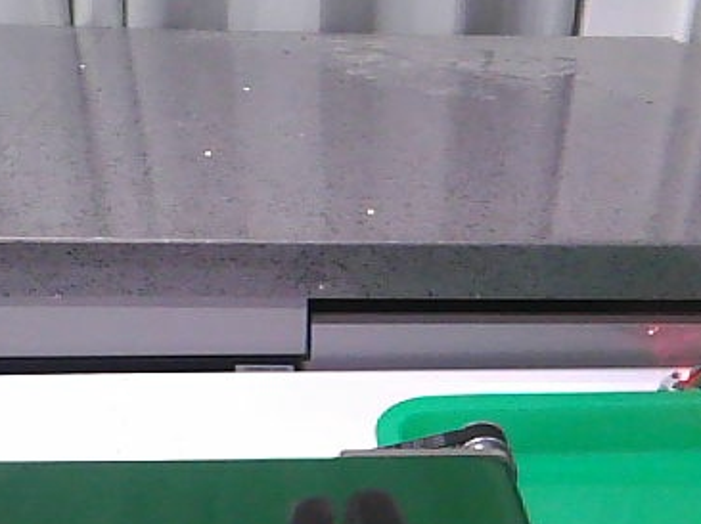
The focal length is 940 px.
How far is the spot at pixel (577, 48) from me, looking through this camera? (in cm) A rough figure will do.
109 centimetres
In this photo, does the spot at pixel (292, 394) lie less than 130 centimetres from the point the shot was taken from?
Yes
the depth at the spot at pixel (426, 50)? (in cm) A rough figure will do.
105 centimetres
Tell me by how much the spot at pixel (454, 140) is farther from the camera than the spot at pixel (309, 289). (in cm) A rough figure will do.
18 centimetres
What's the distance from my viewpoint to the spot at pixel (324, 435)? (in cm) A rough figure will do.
54 centimetres
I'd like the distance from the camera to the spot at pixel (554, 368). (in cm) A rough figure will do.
63 centimetres
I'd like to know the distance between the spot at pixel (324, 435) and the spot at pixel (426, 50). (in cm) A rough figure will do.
61 centimetres
